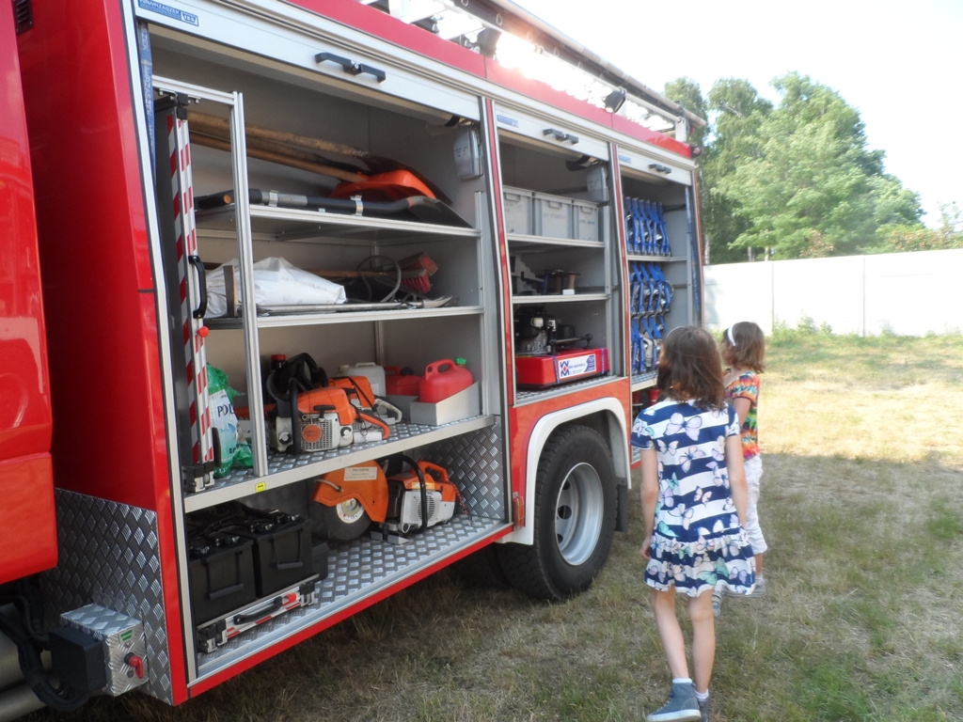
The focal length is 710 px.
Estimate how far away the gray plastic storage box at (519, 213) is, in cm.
383.6
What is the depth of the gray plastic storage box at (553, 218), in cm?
406.2
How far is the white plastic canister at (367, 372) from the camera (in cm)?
365.0
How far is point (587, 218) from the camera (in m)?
4.355
